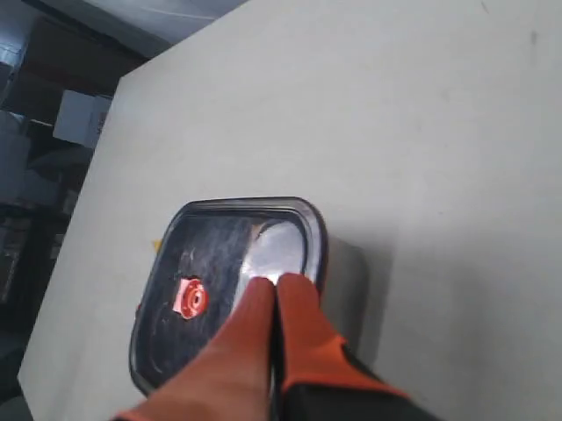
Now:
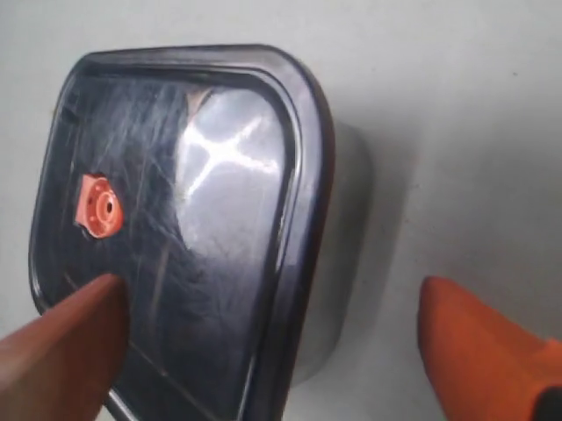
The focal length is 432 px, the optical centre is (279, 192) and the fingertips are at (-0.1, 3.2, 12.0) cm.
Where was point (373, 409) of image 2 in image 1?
out of view
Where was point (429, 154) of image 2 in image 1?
[398, 261]
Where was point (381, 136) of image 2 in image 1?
[372, 251]
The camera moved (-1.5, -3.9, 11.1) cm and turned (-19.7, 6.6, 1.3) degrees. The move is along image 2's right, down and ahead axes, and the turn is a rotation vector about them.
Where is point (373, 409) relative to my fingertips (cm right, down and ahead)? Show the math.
Same point in image 1: out of view, so can't triangulate
Depth ≈ 18.2 cm
Right of the camera = (x - centre x) · depth / focal length = (373 - 279) · 18.2 / 432 = 4.0 cm
Down from the camera = (y - centre y) · depth / focal length = (409 - 192) · 18.2 / 432 = 9.1 cm
Offset = (right, down, depth) - fingertips = (4.0, 9.1, 18.2) - (-0.1, 3.2, 12.0) = (4.1, 5.9, 6.2) cm
Between the fingers? no
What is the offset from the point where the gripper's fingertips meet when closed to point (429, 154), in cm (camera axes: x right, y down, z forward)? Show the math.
Same point in image 1: (398, 261)
Lens distortion: small
With the camera's turn undone = (398, 261) rotated by (19.7, -6.6, -1.3) degrees = (346, 109)
Parallax in x = 346 - 429 = -83 px
Pixels from centre = 346 - 279 = 67 px
Depth = (focal length · move right - pixels from centre · move ahead) / parallax = (432 · (-1.5) - 67 · 11.1) / (-83) = (-648 - 743.7) / (-83) = -1391.7 / (-83) = 16.8 cm
Right of the camera = (x - centre x) · depth / focal length = (429 - 279) · 16.8 / 432 = 5.8 cm
Down from the camera = (y - centre y) · depth / focal length = (154 - 192) · 16.8 / 432 = -1.5 cm
Offset = (right, down, depth) - fingertips = (5.8, -1.5, 16.8) - (-0.1, 3.2, 12.0) = (5.9, -4.7, 4.8) cm
Between the fingers? no
